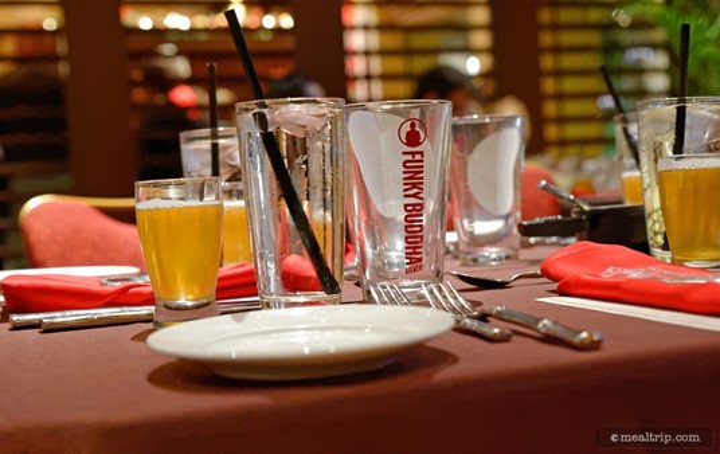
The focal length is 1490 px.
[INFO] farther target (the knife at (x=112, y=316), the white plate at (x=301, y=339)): knife
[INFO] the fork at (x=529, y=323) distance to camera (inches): 36
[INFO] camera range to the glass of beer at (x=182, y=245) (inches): 42
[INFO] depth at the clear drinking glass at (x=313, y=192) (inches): 42
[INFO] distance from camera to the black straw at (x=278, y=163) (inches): 41
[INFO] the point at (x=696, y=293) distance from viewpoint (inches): 37
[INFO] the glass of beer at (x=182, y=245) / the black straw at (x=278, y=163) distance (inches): 4
